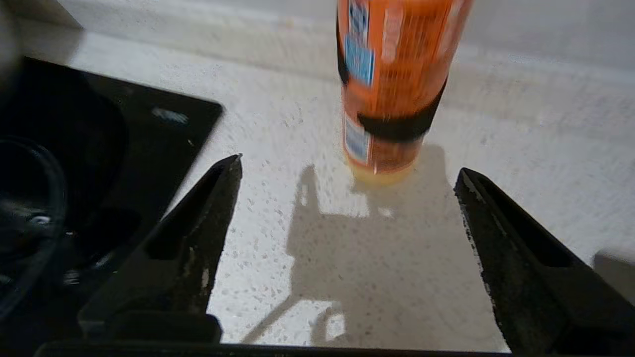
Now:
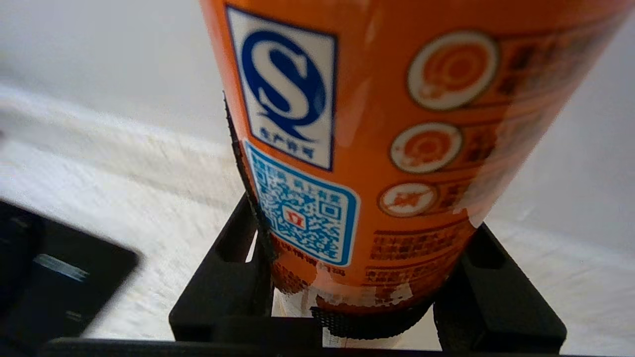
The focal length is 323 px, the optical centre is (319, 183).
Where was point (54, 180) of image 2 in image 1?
[139, 60]
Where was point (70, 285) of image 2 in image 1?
[178, 125]
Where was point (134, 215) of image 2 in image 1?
[208, 80]
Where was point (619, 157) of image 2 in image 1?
out of view
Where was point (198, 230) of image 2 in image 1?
[261, 87]
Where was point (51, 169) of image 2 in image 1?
[133, 52]
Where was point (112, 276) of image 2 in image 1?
[206, 120]
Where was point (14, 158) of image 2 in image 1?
[102, 46]
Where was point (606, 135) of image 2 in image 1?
out of view
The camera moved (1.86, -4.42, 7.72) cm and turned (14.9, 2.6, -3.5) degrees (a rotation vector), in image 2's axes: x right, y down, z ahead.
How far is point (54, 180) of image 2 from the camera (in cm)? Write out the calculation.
Same point in image 1: (139, 60)
Lens distortion: small
Without the rotation = (139, 60) rotated by (-14.9, -2.6, 3.5) degrees = (137, 137)
Disparity in x = 137 - 54 = 83 px
Pixels from centre = 137 - 319 = -182 px
Depth = (focal length * move right - pixels from centre * move ahead) / disparity = (323 * 1.86 - (-182) * 7.72) / 83 = (600.78 - (-1405.04)) / 83 = 2005.82 / 83 = 24.2 cm
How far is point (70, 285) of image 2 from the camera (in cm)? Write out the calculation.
Same point in image 1: (178, 125)
Lens distortion: small
Without the rotation = (178, 125) rotated by (-14.9, -2.6, 3.5) degrees = (164, 200)
Disparity in x = 164 - 70 = 94 px
Pixels from centre = 164 - 319 = -155 px
Depth = (focal length * move right - pixels from centre * move ahead) / disparity = (323 * 1.86 - (-155) * 7.72) / 94 = (600.78 - (-1196.6)) / 94 = 1797.38 / 94 = 19.1 cm
